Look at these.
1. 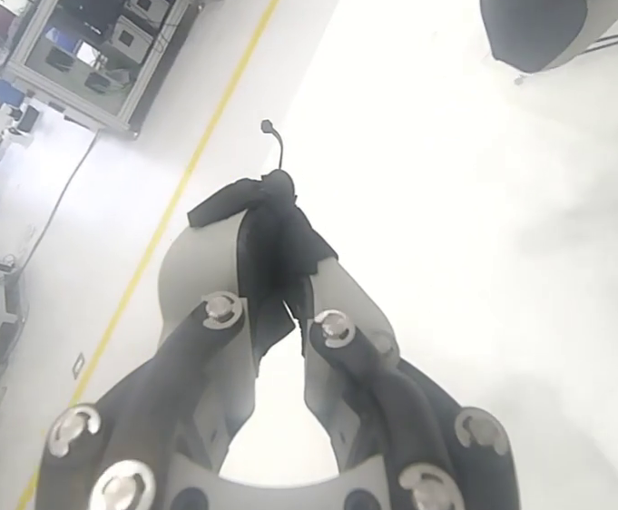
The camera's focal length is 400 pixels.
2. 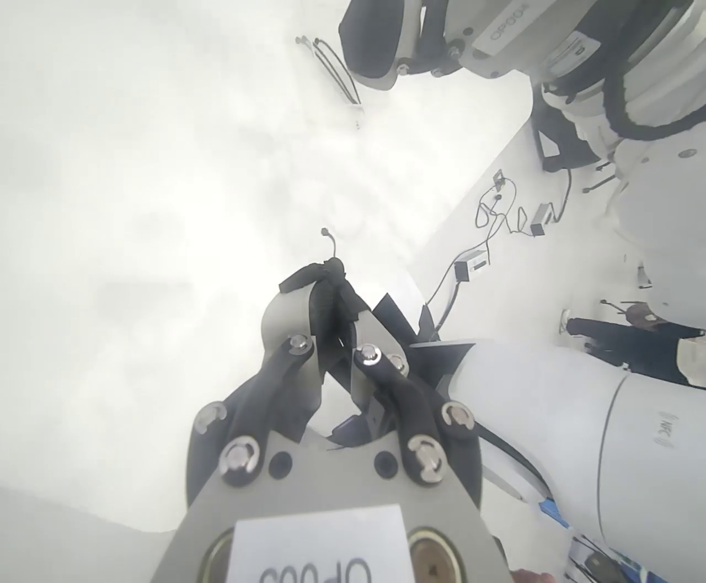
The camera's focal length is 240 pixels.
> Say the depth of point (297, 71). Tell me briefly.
About 28.1 cm from the camera.
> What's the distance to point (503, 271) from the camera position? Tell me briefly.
Estimated at 183.1 cm.
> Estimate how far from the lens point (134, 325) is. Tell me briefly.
I'd estimate 22.2 cm.
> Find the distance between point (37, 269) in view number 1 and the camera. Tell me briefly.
356.8 cm or so.
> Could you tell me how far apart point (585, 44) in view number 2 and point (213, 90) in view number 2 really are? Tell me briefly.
~28.3 cm
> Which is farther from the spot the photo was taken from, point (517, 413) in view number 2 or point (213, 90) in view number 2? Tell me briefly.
Point (517, 413) in view number 2 is farther.
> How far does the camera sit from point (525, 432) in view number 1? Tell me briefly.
24.7 cm or so.
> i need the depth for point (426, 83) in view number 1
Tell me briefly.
That's 37.7 cm.
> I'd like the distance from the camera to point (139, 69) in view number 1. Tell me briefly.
That's 290.2 cm.
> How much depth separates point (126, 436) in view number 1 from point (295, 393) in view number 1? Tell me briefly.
Depth difference is 29.8 cm.
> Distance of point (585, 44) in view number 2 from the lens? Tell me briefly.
13.0 cm, roughly.
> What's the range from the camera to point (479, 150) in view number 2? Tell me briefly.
Approximately 48.3 cm.
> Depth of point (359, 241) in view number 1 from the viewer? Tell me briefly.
About 37.0 cm.
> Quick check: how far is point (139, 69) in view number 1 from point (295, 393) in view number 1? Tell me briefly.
It comes to 324.2 cm.
